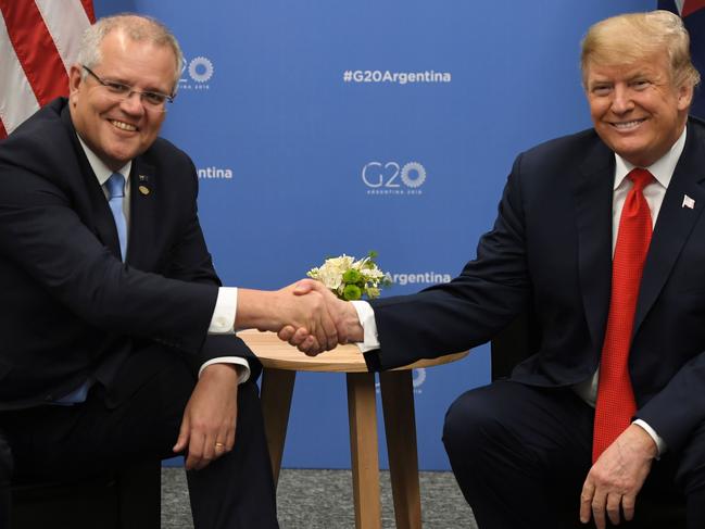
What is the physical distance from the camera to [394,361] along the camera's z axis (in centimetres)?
258

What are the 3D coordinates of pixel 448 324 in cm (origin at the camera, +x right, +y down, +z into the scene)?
(22, 14, 259)

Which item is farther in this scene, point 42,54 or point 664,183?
point 42,54

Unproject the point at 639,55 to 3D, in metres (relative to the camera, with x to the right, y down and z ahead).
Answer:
(0.59, -0.43, 2.35)

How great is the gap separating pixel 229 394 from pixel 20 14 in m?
1.96

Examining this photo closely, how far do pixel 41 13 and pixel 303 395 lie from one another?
159cm

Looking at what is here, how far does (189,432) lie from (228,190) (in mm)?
1855

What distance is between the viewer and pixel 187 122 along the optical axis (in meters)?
4.01

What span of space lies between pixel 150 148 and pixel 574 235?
3.24 ft

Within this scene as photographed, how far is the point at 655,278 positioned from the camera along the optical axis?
236 cm

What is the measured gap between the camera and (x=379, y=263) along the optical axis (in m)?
4.02

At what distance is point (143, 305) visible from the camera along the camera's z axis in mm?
2291

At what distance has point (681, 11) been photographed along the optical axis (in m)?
3.70

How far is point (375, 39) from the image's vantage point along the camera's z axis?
397 cm

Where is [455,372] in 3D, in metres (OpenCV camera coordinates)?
(0.37, 0.38, 4.08)

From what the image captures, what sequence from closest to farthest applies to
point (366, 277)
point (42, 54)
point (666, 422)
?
point (666, 422), point (366, 277), point (42, 54)

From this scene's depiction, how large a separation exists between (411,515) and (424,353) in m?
0.70

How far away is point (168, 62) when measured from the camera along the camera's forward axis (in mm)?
2498

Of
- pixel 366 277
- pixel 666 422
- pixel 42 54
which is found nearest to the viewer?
pixel 666 422

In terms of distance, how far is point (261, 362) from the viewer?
8.88 feet

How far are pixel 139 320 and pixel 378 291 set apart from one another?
1018 mm

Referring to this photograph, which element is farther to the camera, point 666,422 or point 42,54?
point 42,54
